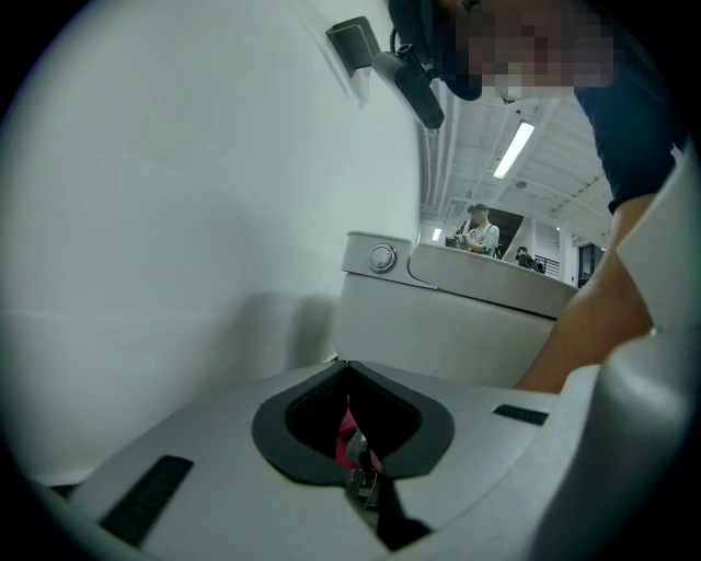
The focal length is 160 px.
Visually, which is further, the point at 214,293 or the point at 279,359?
the point at 279,359

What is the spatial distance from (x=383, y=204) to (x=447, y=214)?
3357mm

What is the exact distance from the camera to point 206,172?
5.32 inches

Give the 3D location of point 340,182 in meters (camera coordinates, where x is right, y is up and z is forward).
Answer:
(-0.017, 0.250, 0.394)

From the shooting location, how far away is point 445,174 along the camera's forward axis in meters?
2.180

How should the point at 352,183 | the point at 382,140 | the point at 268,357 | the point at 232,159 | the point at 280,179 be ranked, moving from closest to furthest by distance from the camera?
the point at 232,159 < the point at 280,179 < the point at 268,357 < the point at 352,183 < the point at 382,140

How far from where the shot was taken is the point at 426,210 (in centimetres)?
328.1

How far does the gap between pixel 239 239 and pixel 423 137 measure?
2.534 m

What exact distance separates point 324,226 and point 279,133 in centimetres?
21.2

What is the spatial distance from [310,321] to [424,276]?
0.288 m

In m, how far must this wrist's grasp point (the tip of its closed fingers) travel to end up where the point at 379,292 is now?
0.137

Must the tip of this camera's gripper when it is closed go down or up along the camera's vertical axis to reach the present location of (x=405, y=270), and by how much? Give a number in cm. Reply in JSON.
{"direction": "up", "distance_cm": 6.6}

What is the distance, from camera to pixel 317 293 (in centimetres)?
40.0

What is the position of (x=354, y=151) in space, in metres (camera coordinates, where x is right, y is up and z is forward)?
(0.022, 0.376, 0.421)

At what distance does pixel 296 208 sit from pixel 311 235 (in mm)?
69

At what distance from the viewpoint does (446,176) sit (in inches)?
87.30

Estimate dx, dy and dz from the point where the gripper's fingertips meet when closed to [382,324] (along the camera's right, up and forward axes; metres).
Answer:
(0.043, -0.013, 0.120)

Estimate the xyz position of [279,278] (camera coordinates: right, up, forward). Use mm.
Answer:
(-119, 0, 283)

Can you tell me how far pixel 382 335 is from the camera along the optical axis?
9.00 inches

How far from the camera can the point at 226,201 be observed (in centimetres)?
16.9

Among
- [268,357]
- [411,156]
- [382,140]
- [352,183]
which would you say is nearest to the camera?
[268,357]

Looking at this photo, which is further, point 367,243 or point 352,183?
point 352,183

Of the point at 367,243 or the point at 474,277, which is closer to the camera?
the point at 474,277

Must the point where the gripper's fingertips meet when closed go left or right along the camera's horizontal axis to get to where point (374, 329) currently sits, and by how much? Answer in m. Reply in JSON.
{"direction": "right", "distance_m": 0.032}

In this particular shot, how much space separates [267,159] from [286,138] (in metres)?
0.059

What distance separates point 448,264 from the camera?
0.632ft

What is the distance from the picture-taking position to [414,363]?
0.209m
